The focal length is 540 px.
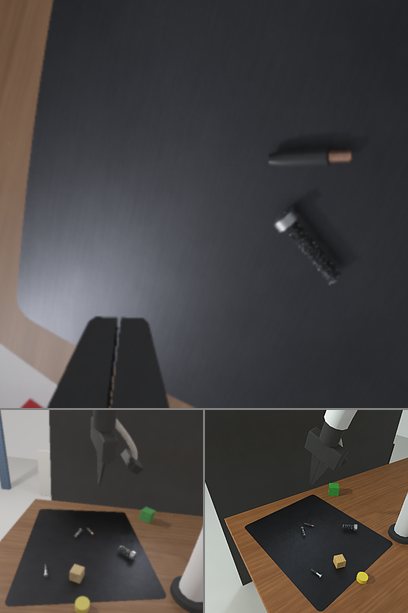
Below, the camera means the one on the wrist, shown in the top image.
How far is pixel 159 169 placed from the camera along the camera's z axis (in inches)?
11.15

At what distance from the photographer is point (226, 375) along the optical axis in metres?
0.319

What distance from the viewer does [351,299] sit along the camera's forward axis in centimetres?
26.9

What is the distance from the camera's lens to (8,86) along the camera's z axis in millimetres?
300

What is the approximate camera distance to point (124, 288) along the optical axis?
323 mm

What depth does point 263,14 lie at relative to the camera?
0.233 metres

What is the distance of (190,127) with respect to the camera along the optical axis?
10.52 inches

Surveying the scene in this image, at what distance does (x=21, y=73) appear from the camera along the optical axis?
293 millimetres

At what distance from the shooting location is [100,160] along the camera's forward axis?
0.967 feet
